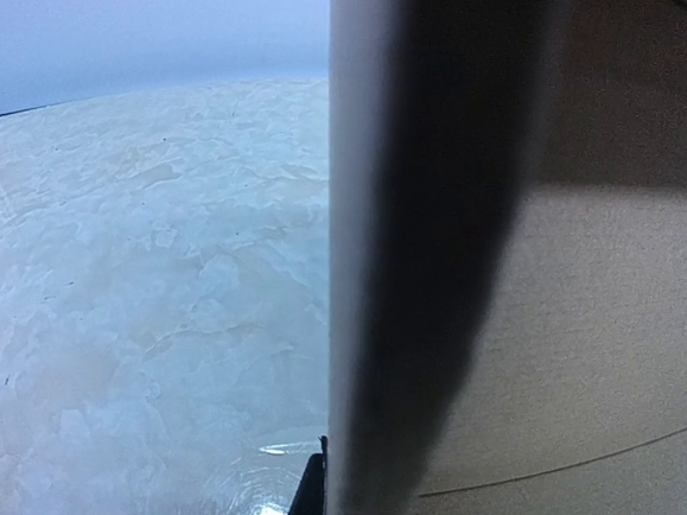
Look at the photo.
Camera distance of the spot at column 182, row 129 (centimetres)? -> 35.5 cm
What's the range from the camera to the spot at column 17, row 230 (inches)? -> 9.8 in
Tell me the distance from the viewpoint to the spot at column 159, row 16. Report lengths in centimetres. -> 40.3 cm
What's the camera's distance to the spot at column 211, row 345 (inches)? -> 7.9 in
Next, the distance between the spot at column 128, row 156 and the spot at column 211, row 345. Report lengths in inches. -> 8.5 in
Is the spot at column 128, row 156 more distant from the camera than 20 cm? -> Yes
